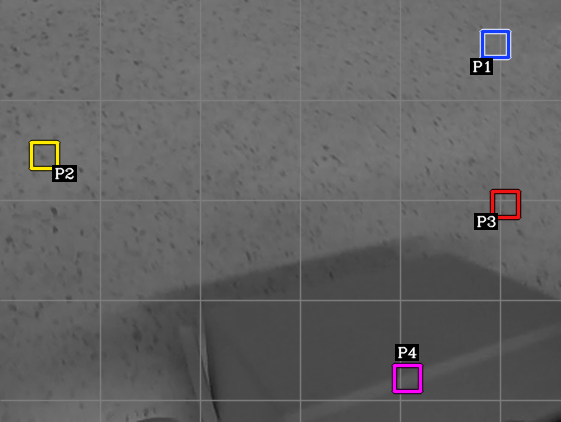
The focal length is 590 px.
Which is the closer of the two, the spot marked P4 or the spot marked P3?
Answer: The spot marked P4.
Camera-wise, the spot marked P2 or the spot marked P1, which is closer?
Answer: The spot marked P2.
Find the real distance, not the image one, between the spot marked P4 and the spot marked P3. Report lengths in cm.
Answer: About 23.7 centimeters.
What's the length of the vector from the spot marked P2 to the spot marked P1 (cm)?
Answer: About 36.3 centimeters.
